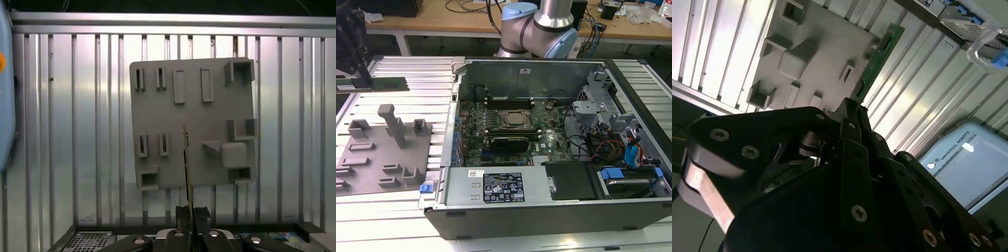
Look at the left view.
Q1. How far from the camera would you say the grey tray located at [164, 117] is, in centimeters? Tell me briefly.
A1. The camera sees the grey tray located at [164, 117] at a depth of 40.5cm.

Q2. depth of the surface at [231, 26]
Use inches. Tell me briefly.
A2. The distance from the camera to the surface at [231, 26] is 16.3in.

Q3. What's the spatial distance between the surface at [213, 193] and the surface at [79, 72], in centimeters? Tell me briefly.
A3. The surface at [213, 193] and the surface at [79, 72] sit about 31.1cm from each other.

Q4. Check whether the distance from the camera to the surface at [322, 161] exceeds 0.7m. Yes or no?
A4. No

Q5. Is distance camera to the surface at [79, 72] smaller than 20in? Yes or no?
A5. Yes

